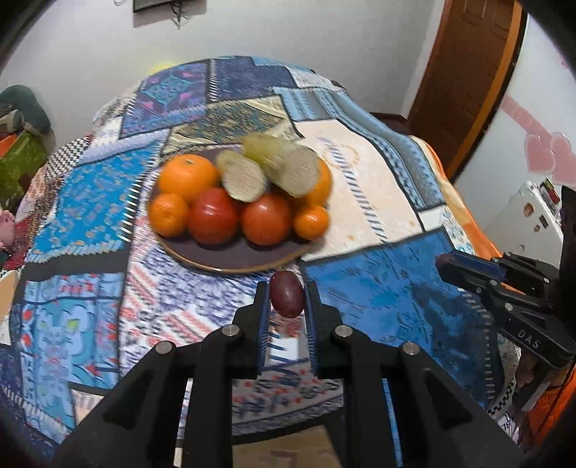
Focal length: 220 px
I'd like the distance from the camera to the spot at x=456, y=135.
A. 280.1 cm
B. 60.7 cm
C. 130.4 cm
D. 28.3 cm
C. 130.4 cm
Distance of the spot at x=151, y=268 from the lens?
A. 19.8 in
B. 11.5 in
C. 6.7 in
C. 6.7 in
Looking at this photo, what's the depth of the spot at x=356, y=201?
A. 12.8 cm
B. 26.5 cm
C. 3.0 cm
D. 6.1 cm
B. 26.5 cm
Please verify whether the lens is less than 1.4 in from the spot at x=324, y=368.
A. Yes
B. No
B. No
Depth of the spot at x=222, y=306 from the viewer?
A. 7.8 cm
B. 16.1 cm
B. 16.1 cm
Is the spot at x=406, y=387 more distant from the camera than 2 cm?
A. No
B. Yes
B. Yes
